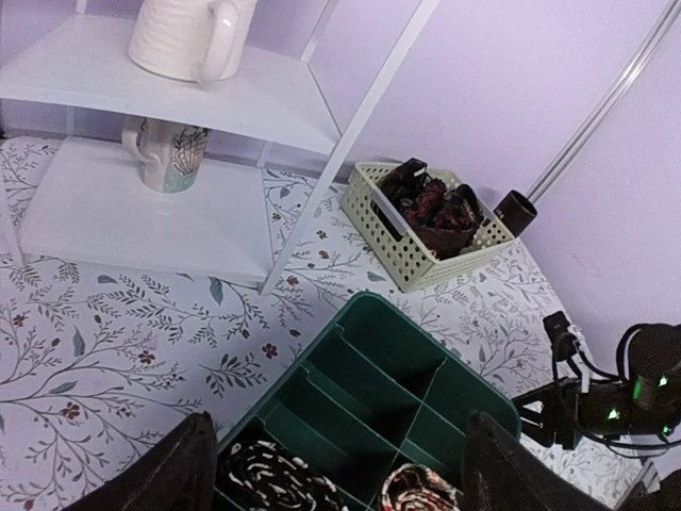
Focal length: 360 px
The surface at (451, 127) appears at a camera distance of 0.65 meters.
The distance between the lens and the surface at (471, 209) is 0.68 meters.
The camera is separated from the surface at (510, 37) by 0.52 meters.
